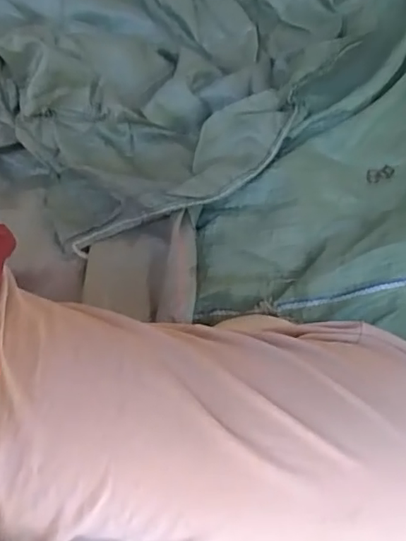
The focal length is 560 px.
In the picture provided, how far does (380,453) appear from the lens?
24.0 centimetres

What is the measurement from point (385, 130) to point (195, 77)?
0.285 m

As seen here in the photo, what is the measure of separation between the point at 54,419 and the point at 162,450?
51mm

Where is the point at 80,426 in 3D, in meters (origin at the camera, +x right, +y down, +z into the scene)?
(-0.055, 0.070, 0.255)

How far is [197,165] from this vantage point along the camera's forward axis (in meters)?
0.745

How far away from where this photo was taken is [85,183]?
2.507ft

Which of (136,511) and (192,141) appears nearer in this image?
(136,511)

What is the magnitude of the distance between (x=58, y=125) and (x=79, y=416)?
584 millimetres

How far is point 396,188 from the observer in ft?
2.572

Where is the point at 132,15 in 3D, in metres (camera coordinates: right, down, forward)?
(-0.115, -0.417, 0.907)

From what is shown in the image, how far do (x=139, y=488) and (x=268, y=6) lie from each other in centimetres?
84.5

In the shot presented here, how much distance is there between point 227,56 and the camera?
2.856ft

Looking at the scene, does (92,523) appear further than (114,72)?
No

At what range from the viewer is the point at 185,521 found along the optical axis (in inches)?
9.96

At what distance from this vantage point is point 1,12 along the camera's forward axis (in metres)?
0.881

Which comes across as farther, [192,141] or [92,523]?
[192,141]

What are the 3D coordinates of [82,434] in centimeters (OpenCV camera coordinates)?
(-5.3, 7.2, 25.4)

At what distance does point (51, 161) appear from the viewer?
30.65 inches

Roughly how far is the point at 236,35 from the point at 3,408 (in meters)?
0.772

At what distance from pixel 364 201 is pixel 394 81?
0.212 meters

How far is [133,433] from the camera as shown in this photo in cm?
25.3
